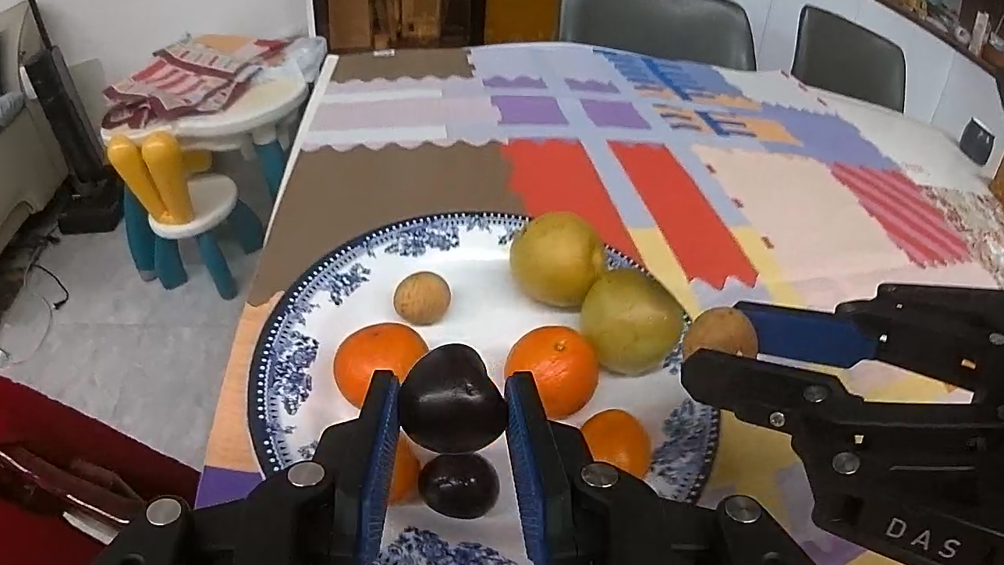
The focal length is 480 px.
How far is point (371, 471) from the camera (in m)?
0.081
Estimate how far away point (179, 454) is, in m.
0.877
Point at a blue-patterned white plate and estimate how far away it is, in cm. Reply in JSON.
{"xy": [433, 559], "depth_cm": 14.6}
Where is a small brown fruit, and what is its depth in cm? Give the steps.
Position in the image: (420, 298)
Opposite edges: (393, 298), (450, 298)
Size in the image = 450 - 393 = 57 px
Real size ~ 2.8 cm
Depth = focal length * real size / size in the image = 480 * 2.8 / 57 = 23.6 cm
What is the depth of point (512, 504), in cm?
17.1
